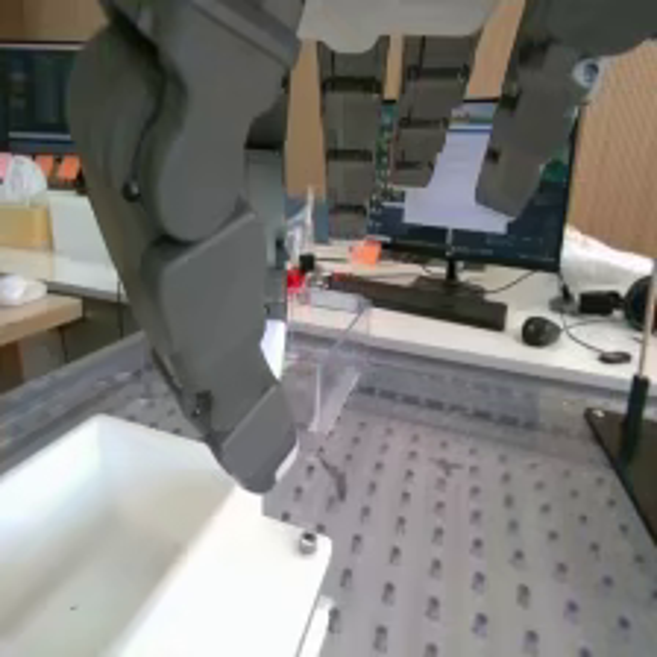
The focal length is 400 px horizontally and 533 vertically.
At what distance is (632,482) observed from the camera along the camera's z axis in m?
0.31

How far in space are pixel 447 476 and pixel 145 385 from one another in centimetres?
30.0

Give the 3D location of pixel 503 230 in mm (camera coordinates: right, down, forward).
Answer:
(438, -188, 1031)

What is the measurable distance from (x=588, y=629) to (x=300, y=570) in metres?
0.15

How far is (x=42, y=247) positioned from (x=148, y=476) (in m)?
1.25

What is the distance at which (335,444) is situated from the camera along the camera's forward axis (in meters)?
0.34

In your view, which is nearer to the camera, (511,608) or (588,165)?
(511,608)

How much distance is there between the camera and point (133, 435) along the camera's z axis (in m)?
0.22

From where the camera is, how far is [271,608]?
198 millimetres

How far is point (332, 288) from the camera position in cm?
106.1

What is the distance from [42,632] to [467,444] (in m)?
0.31

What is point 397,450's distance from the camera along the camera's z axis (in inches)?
13.42

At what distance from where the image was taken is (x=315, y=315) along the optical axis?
0.47m

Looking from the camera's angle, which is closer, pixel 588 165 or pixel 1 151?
pixel 1 151

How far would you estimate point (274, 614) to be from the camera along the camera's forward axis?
0.20m

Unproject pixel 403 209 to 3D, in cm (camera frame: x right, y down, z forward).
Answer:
(19.8, -24.9, 113.2)

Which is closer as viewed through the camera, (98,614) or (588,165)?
(98,614)

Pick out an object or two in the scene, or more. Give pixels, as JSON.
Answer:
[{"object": "open white container", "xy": [233, 579]}]
